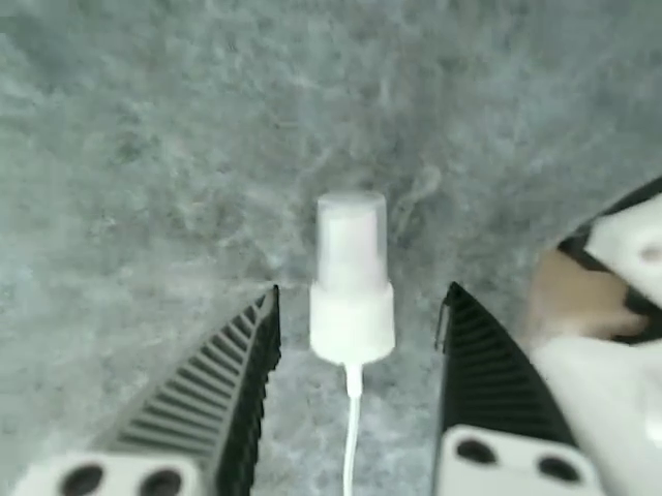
larger camera distance pixel 3,68 or pixel 414,447 ... pixel 414,447
pixel 160,332-pixel 635,165 closer to camera ... pixel 635,165
Euclidean distance pixel 167,228 to pixel 541,292 ... 11.4 centimetres
pixel 541,292 observed depth ... 14.0 centimetres
pixel 167,228 camera range ... 14.1 centimetres
pixel 61,259 z-depth ... 14.6 centimetres
